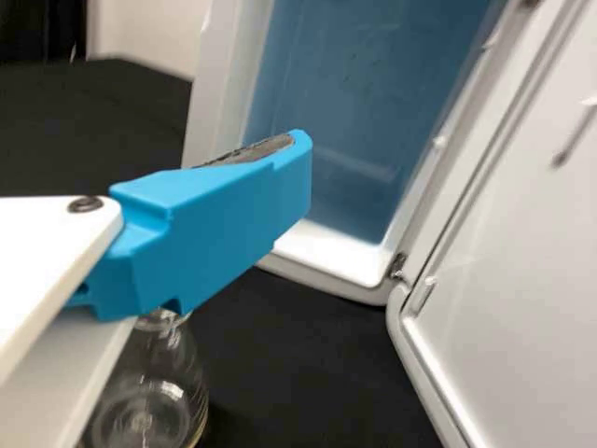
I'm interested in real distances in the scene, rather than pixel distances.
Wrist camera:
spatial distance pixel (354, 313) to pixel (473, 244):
15.5 cm
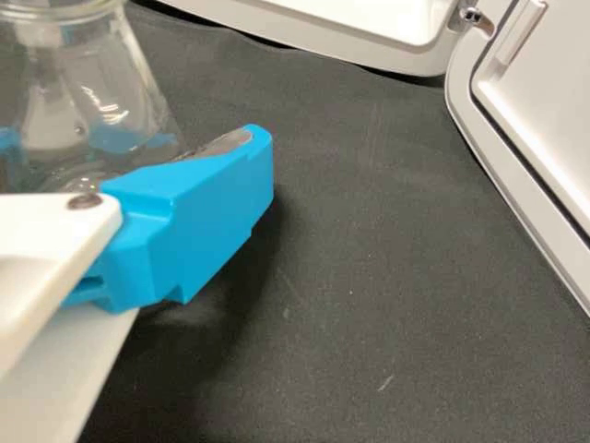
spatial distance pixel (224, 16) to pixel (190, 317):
23.1 cm
